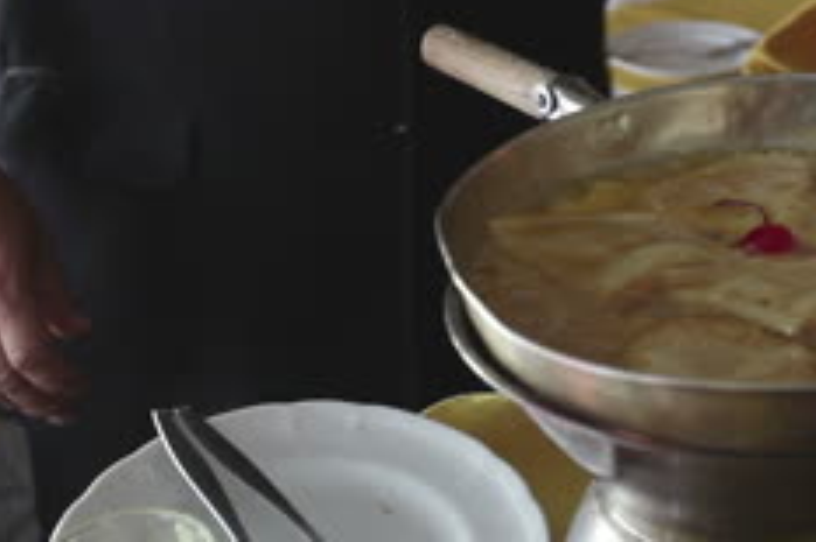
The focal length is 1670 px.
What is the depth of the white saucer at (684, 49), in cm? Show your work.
Edge pixels: (607, 39), (760, 39)
Real span ≈ 14.6 cm
Span in pixels = 760 - 607 = 153 px
Depth = focal length · real span / span in pixels = 1670 · 14.6 / 153 = 159.4 cm
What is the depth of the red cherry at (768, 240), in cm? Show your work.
Edge pixels: (739, 243), (797, 243)
Real span ≈ 2.4 cm
Span in pixels = 797 - 739 = 58 px
Depth = focal length · real span / span in pixels = 1670 · 2.4 / 58 = 69.1 cm
